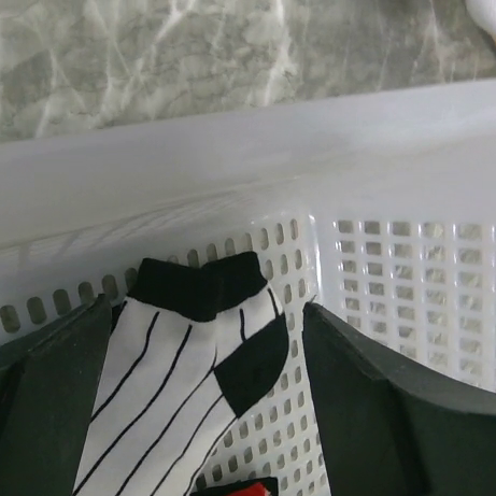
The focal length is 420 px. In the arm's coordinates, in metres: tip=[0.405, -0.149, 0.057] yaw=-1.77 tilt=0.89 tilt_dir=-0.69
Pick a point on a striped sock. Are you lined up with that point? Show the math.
Striped sock: pixel (165, 397)
Where the gripper would land, going straight down: (173, 295)
Error right in the image ≈ -0.003 m
Error up in the image ≈ -0.046 m
Image right, in the arm's axes = (cos(yaw), sin(yaw)) = (cos(-1.77), sin(-1.77)) = (-0.198, -0.980)
Image up, in the arm's axes = (-sin(yaw), cos(yaw)) = (0.980, -0.198)
Move = error right * image right + error up * image up = -0.003 * (-0.198, -0.980) + (-0.046) * (0.980, -0.198) = (-0.044, 0.012) m
Target = tip + move = (0.405, -0.149) + (-0.044, 0.012) = (0.361, -0.137) m
Length of the move = sqrt((-0.044)^2 + 0.012^2) = 0.046 m
Lined up (within 0.02 m)? 0.046 >= 0.02, so no
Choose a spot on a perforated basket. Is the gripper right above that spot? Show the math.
Perforated basket: pixel (439, 270)
Where the gripper would land, going straight down: (173, 295)
Error right in the image ≈ 0.102 m
Error up in the image ≈ 0.009 m
Image right, in the arm's axes = (cos(yaw), sin(yaw)) = (cos(-1.77), sin(-1.77)) = (-0.198, -0.980)
Image up, in the arm's axes = (-sin(yaw), cos(yaw)) = (0.980, -0.198)
Move = error right * image right + error up * image up = 0.102 * (-0.198, -0.980) + 0.009 * (0.980, -0.198) = (-0.011, -0.102) m
Target = tip + move = (0.405, -0.149) + (-0.011, -0.102) = (0.394, -0.251) m
Length of the move = sqrt((-0.011)^2 + (-0.102)^2) = 0.103 m
Lined up (within 0.02 m)? 0.103 >= 0.02, so no
